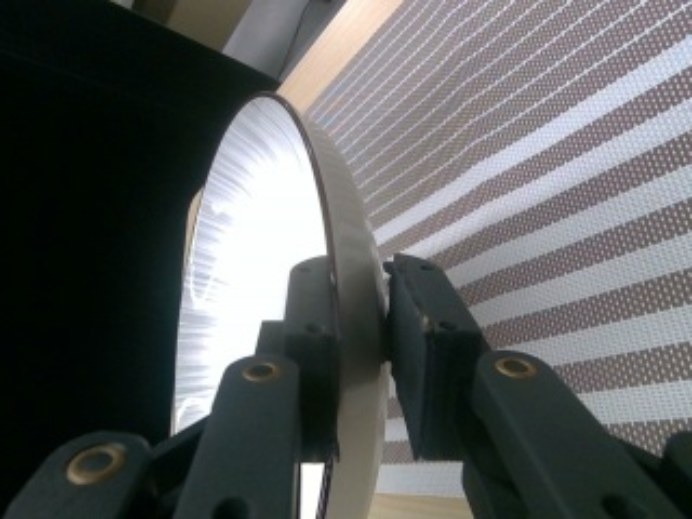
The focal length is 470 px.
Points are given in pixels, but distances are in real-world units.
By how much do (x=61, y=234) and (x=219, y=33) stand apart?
3.036 feet

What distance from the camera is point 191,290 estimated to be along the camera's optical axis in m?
0.244

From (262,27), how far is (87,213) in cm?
109.0

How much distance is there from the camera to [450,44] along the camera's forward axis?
0.274 m

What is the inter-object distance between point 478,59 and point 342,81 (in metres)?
0.141

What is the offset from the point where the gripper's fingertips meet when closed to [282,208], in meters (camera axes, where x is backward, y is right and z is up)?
(-0.088, -0.030, 0.028)

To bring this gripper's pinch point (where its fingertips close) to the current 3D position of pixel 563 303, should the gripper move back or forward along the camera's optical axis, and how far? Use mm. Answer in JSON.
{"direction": "forward", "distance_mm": 79}

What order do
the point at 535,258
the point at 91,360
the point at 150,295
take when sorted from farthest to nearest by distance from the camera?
the point at 150,295
the point at 91,360
the point at 535,258

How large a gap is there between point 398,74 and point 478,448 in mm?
283

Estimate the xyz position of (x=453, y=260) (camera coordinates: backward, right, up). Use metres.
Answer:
(-0.243, 0.054, -0.001)

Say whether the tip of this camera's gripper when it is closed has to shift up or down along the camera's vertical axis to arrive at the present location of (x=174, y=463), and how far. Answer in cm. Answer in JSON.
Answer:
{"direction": "down", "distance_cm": 2.1}

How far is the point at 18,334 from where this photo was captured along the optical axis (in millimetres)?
1100

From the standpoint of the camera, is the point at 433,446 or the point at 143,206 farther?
the point at 143,206

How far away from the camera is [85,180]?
1.317 m

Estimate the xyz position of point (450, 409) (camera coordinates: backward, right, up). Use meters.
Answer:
(-0.076, 0.017, -0.024)

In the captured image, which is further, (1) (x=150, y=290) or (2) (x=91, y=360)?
(1) (x=150, y=290)

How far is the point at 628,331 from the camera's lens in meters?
0.171

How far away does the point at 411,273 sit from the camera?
0.094 meters

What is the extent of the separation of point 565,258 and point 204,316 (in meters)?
0.169

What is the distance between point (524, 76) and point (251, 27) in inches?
75.26

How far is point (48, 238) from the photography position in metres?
1.217

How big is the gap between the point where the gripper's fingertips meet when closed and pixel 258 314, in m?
0.111

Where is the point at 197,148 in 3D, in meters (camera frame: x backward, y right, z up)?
(-1.477, -0.475, 0.356)

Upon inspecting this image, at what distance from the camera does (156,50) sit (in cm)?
133.0

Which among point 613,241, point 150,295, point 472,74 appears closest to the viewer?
point 613,241

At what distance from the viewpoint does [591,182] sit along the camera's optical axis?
0.628 ft
